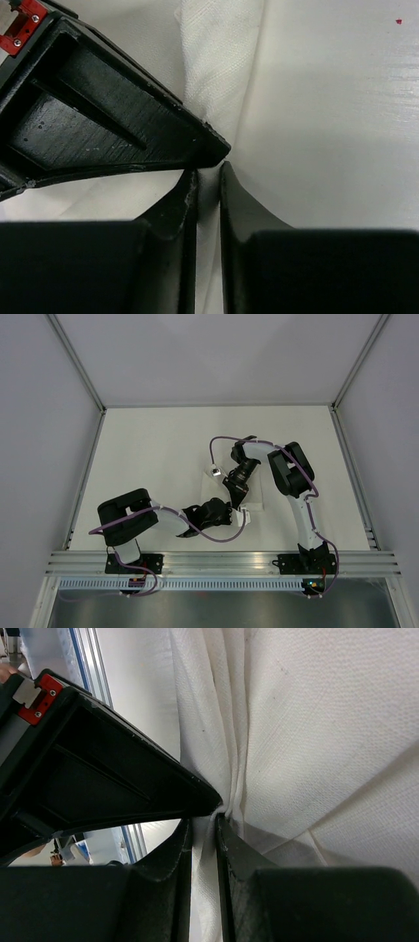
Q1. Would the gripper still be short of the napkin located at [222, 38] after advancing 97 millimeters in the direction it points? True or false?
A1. false

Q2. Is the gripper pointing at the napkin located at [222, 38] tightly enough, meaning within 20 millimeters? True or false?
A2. false

